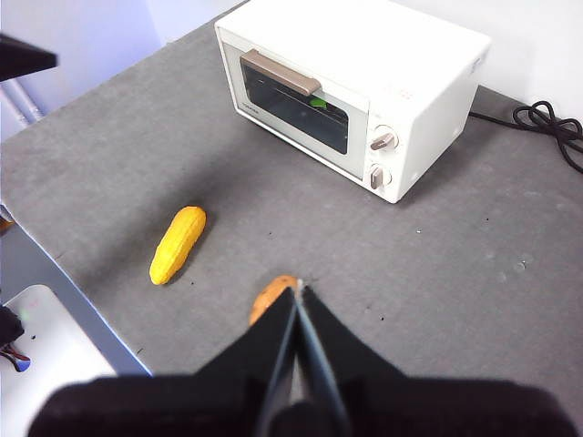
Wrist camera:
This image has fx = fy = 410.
Is the cream Toshiba oven at (365, 84) to the right of the yellow elongated vegetable at (187, 225) or to the left of it, in the image? Answer in JSON. Answer: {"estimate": "right"}
Is the gripper opening of 2cm too narrow to fit around the yellow elongated vegetable at (187, 225)? Answer in JSON. Answer: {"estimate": true}
Should the cream Toshiba oven at (365, 84) go down or up in the frame in order to reach the yellow elongated vegetable at (187, 225)? Answer in JSON. Answer: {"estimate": "down"}
